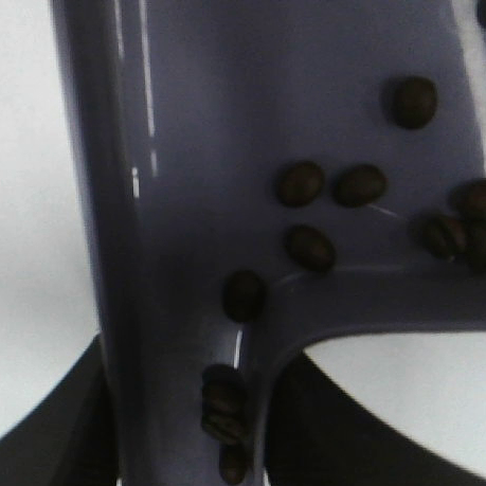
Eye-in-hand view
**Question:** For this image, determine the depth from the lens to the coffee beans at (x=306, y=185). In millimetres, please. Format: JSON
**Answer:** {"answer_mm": 111}

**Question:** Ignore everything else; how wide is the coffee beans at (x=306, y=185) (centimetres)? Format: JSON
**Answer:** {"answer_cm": 1}

